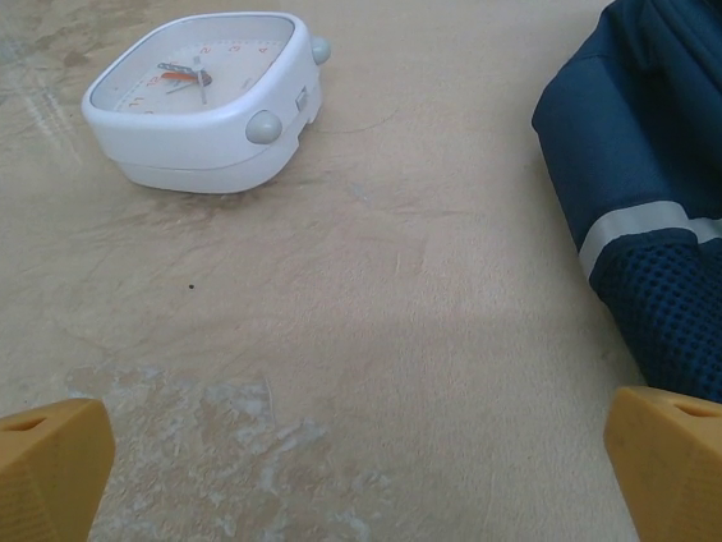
Side to side, the width of the white alarm clock located at [230, 88] is about 10.2 centimeters.
